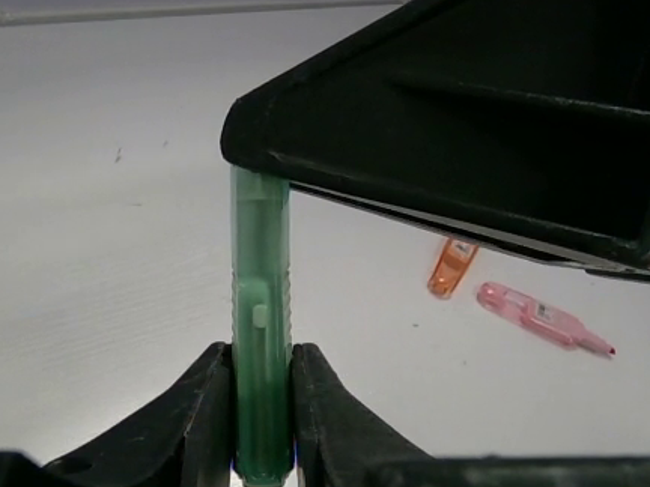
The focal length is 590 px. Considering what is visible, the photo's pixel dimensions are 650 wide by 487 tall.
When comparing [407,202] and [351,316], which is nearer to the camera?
[407,202]

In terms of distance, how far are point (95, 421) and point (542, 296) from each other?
36.5 centimetres

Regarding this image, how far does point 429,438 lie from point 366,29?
0.320 meters

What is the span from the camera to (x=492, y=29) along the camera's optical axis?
0.113 metres

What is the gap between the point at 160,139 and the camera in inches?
19.40

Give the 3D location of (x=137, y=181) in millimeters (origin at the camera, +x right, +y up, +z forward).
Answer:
(-146, 48, 454)

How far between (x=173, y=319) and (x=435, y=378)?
186mm

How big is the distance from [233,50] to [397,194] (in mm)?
543

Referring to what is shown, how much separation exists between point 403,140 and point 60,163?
0.397 meters

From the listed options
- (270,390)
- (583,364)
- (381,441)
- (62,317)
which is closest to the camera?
(381,441)

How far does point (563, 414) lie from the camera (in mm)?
427

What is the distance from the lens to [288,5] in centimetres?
72.4

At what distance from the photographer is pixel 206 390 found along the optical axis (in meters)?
0.104

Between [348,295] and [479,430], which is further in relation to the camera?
[348,295]

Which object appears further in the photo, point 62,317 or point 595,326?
point 595,326

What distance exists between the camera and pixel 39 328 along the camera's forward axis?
0.350 m

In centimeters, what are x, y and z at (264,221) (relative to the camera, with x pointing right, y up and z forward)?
(-1.3, 0.4, 12.3)

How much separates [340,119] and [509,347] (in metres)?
0.379

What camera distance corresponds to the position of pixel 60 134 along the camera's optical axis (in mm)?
462

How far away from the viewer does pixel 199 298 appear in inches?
15.72

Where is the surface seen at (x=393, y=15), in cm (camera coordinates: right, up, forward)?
(1.3, 4.3, 11.5)

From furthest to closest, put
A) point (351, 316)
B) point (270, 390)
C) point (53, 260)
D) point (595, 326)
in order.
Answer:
point (595, 326)
point (351, 316)
point (53, 260)
point (270, 390)

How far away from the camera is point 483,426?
40.0 cm
